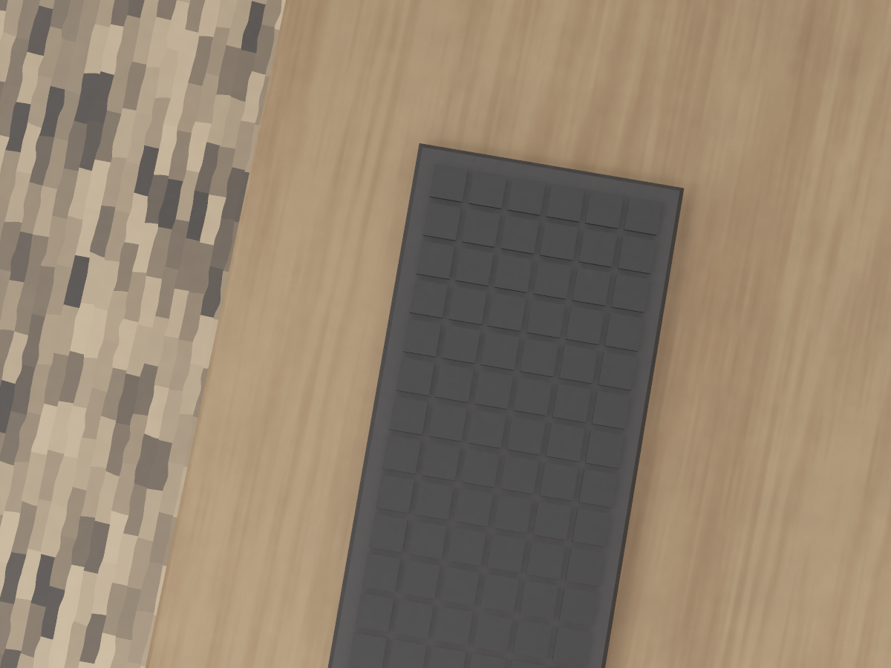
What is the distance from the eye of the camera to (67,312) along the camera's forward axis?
7.453 feet

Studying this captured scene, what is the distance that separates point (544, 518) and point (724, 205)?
0.582 ft

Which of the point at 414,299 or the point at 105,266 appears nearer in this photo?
the point at 414,299

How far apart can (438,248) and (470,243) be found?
0.016 meters

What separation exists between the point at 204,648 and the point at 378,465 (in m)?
0.121

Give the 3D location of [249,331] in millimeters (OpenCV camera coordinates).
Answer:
(-95, -1, 1353)

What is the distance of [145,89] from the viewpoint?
2290 mm

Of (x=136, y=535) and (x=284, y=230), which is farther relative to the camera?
(x=136, y=535)

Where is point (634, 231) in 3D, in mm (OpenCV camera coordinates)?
(91, -49, 1344)

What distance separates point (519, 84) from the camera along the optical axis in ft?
4.478

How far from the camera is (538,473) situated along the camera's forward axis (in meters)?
1.332

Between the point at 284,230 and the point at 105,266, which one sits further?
the point at 105,266

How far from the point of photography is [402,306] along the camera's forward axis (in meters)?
1.340

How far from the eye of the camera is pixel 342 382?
135.0 cm

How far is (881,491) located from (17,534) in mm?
1069

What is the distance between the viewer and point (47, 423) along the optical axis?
7.423 ft

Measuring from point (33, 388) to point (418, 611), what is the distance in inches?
39.37

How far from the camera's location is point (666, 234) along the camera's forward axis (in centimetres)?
134.4

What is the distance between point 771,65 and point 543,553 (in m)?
0.265

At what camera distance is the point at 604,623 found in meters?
1.325

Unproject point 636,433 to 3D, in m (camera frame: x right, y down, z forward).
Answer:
(0.092, 0.048, 1.334)
